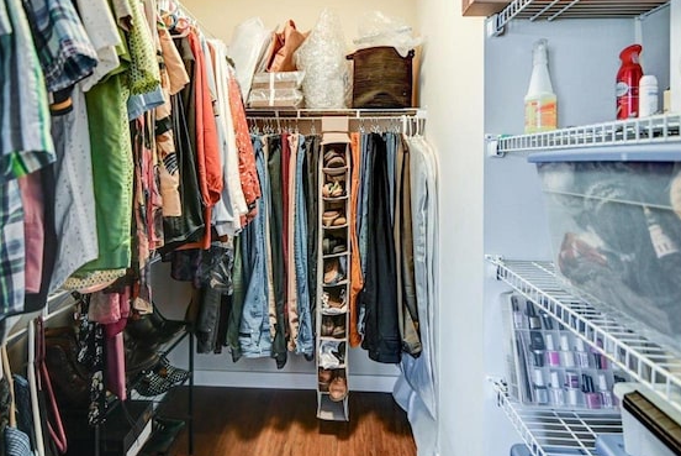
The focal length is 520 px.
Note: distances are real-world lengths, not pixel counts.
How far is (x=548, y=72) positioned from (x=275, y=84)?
5.04 feet

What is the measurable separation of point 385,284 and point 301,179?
62 cm

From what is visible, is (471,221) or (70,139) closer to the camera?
(70,139)

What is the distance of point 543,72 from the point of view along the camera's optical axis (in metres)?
1.17

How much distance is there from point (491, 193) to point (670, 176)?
72 cm

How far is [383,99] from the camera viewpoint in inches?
99.4

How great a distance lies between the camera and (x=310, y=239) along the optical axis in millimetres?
2443

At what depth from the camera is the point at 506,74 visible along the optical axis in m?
1.31

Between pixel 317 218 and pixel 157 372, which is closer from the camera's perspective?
pixel 157 372

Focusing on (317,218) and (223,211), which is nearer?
(223,211)

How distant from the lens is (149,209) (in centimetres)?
125

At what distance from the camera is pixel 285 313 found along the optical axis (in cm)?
243

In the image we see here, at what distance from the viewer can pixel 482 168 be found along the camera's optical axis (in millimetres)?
1361

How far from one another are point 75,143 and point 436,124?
1602 millimetres

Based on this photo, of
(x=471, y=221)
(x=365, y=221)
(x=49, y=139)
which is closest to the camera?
(x=49, y=139)

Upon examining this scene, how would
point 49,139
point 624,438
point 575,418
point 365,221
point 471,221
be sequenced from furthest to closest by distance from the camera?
point 365,221 → point 471,221 → point 575,418 → point 624,438 → point 49,139

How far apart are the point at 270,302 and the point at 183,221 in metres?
1.02

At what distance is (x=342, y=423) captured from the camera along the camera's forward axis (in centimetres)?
252

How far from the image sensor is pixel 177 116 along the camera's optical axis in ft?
4.81

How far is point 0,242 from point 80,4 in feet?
1.28

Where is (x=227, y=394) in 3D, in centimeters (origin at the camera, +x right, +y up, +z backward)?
(-62, -92, -283)

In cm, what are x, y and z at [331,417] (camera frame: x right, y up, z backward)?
(-5, -91, -249)

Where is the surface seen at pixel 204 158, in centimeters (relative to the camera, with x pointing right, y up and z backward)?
(-40, 20, -150)
